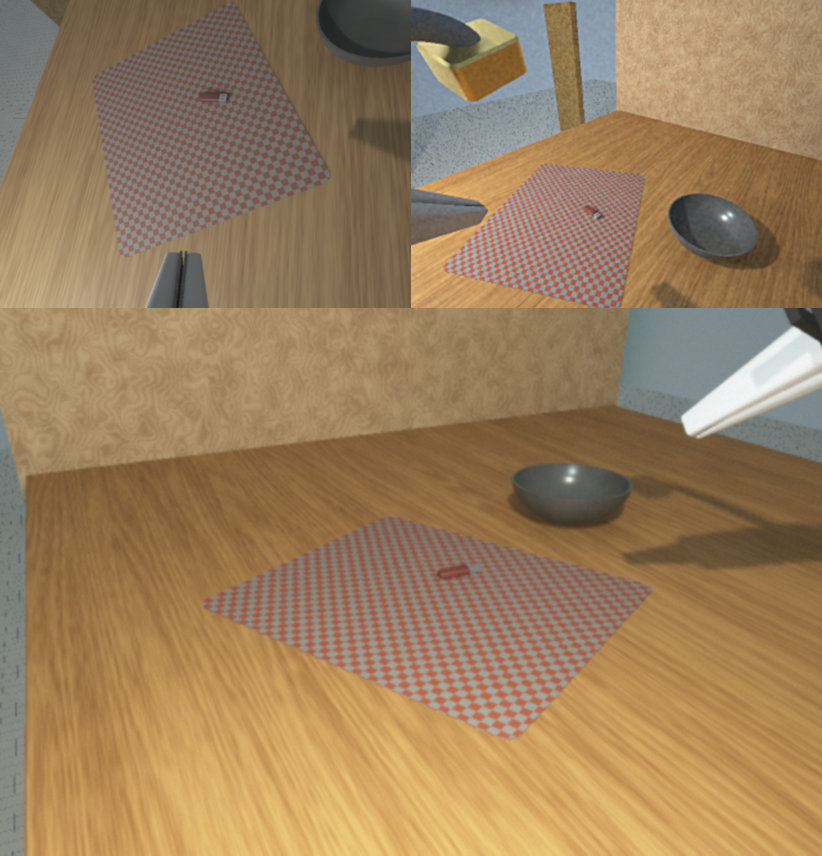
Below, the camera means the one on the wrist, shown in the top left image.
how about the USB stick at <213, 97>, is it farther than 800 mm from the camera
Nope
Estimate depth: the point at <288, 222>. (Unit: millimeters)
292 mm
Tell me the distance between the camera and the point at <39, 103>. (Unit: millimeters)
507 mm
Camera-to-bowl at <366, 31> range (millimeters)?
330 mm
